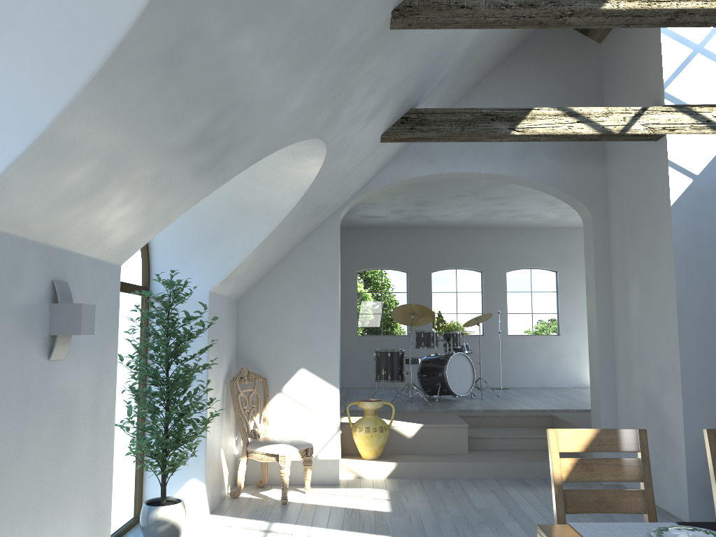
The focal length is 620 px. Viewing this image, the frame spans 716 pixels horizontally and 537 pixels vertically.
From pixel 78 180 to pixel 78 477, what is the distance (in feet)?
4.44

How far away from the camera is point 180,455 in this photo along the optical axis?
4119 mm

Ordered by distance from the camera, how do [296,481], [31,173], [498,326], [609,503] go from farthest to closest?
[498,326], [296,481], [609,503], [31,173]

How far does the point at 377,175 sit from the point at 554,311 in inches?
251

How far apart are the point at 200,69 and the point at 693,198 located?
4311mm

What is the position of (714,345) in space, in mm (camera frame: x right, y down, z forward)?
(2823, 612, 4913)

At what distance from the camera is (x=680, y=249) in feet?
16.4

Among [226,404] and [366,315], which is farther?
[366,315]

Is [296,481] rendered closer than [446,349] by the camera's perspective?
Yes

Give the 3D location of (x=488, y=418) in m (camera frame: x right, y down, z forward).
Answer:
(1.62, 1.87, 7.72)

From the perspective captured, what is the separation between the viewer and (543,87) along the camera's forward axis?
6470 mm

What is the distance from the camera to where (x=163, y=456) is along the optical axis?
4.18 metres

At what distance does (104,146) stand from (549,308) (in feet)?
33.9

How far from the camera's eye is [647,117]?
5134 millimetres

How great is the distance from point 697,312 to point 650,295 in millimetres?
496

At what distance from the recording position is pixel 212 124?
2711mm

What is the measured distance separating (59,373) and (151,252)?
2.61 m

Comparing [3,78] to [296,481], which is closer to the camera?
[3,78]

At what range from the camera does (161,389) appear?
4.14 meters

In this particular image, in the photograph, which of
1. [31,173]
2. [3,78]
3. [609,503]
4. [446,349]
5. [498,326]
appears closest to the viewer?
[3,78]

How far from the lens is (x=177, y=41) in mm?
2036

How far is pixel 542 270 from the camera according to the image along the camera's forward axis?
37.9 feet

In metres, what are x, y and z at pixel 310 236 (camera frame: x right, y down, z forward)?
(-0.49, -0.32, 6.32)
